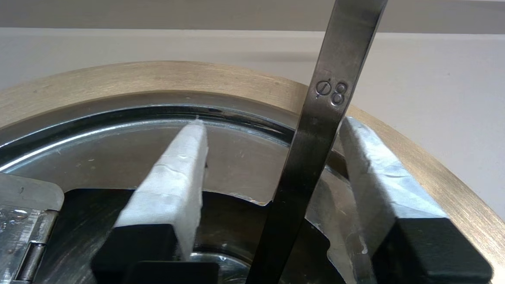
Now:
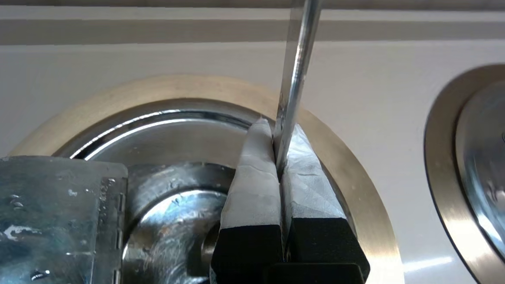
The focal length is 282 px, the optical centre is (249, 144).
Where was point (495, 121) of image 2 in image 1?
out of view
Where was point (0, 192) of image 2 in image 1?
out of view
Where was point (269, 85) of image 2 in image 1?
[300, 80]
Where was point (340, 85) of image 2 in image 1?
[404, 82]
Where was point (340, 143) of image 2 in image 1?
[431, 160]
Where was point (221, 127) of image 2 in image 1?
[226, 133]
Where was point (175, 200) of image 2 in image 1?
hidden
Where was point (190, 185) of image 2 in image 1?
hidden
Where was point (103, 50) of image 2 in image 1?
[58, 36]
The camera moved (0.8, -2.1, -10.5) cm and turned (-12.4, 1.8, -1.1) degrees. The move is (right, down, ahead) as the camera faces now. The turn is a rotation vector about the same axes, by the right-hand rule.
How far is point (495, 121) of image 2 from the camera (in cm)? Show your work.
Match in image 1: out of view, so can't triangulate
Depth by eye ≈ 27.9 cm
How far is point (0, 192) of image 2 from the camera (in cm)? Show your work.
Match in image 1: out of view, so can't triangulate
Depth by eye ≈ 16.3 cm
